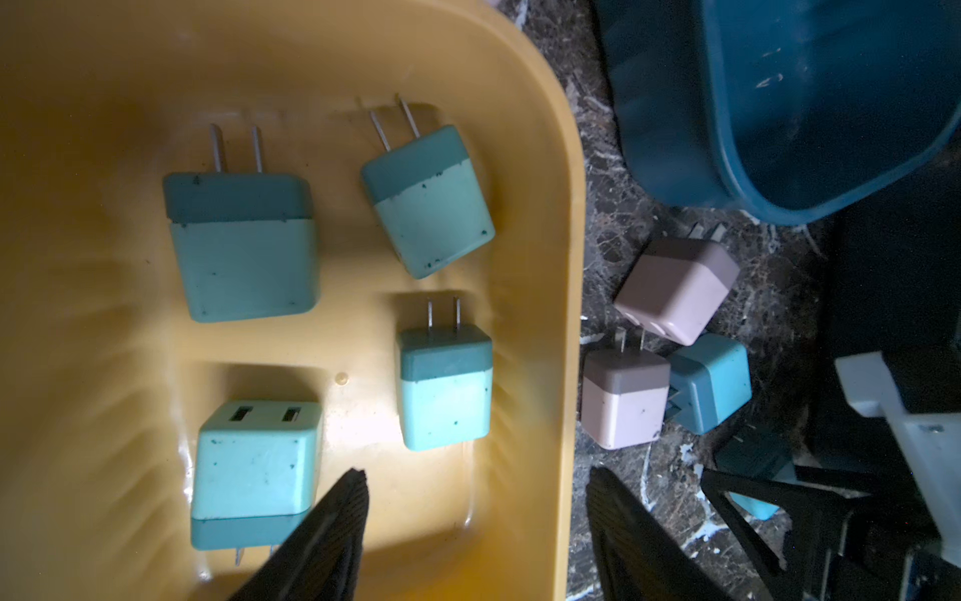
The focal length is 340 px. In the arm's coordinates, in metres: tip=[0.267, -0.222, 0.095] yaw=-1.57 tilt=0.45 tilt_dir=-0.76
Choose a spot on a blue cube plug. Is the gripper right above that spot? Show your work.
Blue cube plug: pixel (242, 218)
Where the gripper would land: (436, 402)
Offset right in the picture ≈ -0.064 m
Offset up in the picture ≈ 0.072 m
Picture right, in the arm's axes = (cos(yaw), sin(yaw)) = (cos(-1.57), sin(-1.57)) = (0.001, -1.000)
Picture up, in the arm's axes = (-sin(yaw), cos(yaw)) = (1.000, 0.001)
Move = offset right × picture right + offset up × picture up = -0.064 × (0.001, -1.000) + 0.072 × (1.000, 0.001) = (0.072, 0.064) m
Target = tip + move = (0.267, -0.222) + (0.072, 0.064) = (0.339, -0.158) m
Distance to move = √(0.072² + 0.064²) = 0.096 m
Lined up (within 0.02 m)? 0.096 ≥ 0.02, so no
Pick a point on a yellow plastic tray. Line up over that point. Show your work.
Yellow plastic tray: pixel (118, 76)
Where the gripper would land: (436, 402)
Offset right in the picture ≈ -0.095 m
Offset up in the picture ≈ 0.112 m
Picture right, in the arm's axes = (cos(yaw), sin(yaw)) = (cos(-1.57), sin(-1.57)) = (0.001, -1.000)
Picture up, in the arm's axes = (-sin(yaw), cos(yaw)) = (1.000, 0.001)
Move = offset right × picture right + offset up × picture up = -0.095 × (0.001, -1.000) + 0.112 × (1.000, 0.001) = (0.112, 0.095) m
Target = tip + move = (0.267, -0.222) + (0.112, 0.095) = (0.379, -0.127) m
Distance to move = √(0.112² + 0.095²) = 0.147 m
Lined up before moving (within 0.02 m)? 0.147 ≥ 0.02, so no
